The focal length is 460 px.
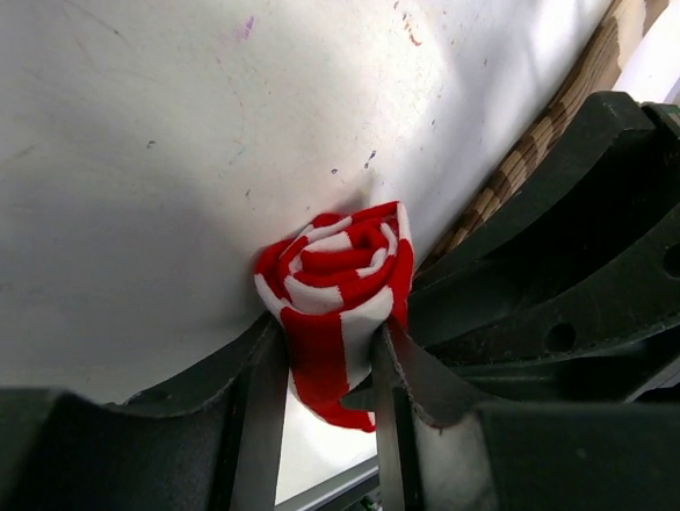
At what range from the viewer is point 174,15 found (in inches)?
3.10

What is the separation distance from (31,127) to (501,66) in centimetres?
16.2

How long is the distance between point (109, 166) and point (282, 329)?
0.060m

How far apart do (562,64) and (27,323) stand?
24.1cm

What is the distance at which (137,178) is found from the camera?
0.090 m

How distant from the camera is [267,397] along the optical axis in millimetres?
99

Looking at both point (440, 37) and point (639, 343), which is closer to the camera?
point (639, 343)

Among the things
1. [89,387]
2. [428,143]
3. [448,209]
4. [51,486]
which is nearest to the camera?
[51,486]

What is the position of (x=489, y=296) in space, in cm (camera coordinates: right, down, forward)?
(5.2, 1.4, 15.7)

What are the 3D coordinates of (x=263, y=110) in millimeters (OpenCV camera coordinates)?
(-17, -33, 104)

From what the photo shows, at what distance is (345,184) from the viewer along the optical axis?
0.463 feet

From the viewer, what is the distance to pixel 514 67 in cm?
18.5

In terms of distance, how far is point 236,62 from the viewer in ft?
0.302

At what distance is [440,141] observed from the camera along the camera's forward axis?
17.1cm

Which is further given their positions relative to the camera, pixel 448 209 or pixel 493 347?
pixel 448 209

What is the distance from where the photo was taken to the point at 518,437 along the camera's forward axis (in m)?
0.032

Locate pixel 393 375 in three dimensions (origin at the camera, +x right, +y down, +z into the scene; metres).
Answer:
(0.011, 0.024, 0.091)

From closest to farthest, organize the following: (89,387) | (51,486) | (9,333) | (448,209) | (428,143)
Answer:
(51,486) → (9,333) → (89,387) → (428,143) → (448,209)

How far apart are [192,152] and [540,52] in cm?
16.8

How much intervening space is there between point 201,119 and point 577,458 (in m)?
0.087

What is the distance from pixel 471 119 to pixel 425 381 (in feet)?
0.426

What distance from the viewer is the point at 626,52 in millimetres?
264

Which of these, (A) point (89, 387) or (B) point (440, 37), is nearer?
(A) point (89, 387)
